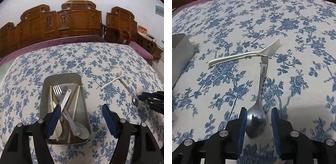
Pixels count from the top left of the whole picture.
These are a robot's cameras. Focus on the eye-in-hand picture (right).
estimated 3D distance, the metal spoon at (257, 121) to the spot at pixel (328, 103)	4 inches.
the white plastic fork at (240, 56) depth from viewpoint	9 inches.
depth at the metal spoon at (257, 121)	6 inches.
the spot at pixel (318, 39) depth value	9 inches.
